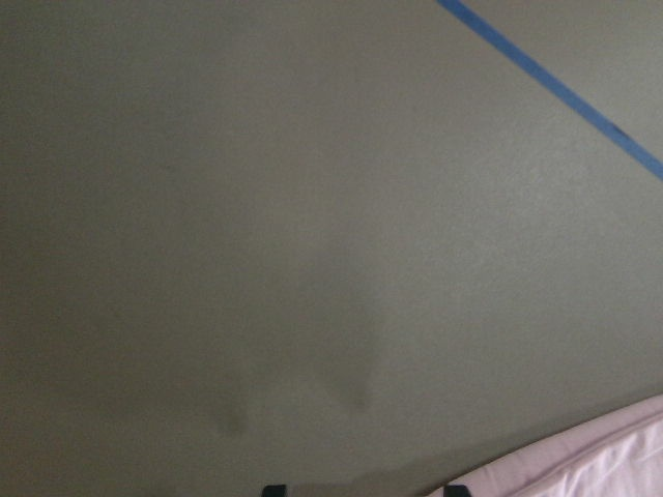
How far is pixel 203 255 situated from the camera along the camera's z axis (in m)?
0.205

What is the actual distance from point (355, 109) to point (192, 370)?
141 millimetres

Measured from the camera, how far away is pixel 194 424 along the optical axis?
0.633 ft

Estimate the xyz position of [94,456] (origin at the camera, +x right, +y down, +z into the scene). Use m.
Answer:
(-0.090, 0.078, 0.183)

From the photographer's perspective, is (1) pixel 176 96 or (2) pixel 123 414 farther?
(1) pixel 176 96

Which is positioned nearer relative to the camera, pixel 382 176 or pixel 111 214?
pixel 111 214

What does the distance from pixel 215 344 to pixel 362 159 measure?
10.7cm

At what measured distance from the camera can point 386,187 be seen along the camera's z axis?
230mm

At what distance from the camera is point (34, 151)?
7.75 inches

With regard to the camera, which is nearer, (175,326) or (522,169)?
(175,326)

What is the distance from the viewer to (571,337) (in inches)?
9.39

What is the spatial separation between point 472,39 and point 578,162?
86 millimetres

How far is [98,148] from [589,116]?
25.0 centimetres

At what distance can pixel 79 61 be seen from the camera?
208mm

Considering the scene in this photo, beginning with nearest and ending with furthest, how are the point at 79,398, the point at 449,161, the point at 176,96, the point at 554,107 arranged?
the point at 79,398 → the point at 176,96 → the point at 449,161 → the point at 554,107

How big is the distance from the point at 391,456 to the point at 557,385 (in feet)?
0.295

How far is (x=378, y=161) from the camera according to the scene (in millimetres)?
231

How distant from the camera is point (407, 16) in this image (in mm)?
248

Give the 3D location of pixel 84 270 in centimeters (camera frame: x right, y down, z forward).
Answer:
(-9.9, 0.8, 19.3)

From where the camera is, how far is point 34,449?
0.586 ft

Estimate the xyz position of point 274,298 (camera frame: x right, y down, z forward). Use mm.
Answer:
(-25, 21, 209)

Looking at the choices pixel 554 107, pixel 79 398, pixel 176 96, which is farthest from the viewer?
pixel 554 107

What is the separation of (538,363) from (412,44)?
171mm
